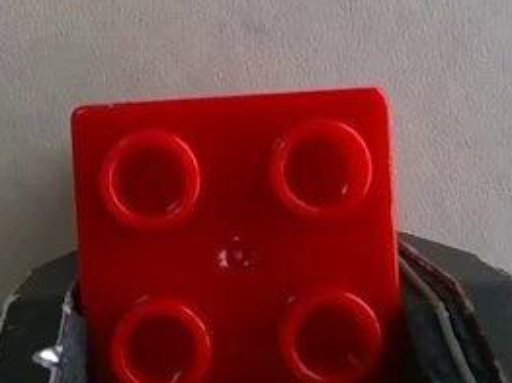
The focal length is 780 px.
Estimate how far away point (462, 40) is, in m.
0.11
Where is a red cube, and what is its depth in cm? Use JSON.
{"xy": [241, 258], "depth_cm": 7.8}
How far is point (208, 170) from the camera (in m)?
0.08
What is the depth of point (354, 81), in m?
0.11
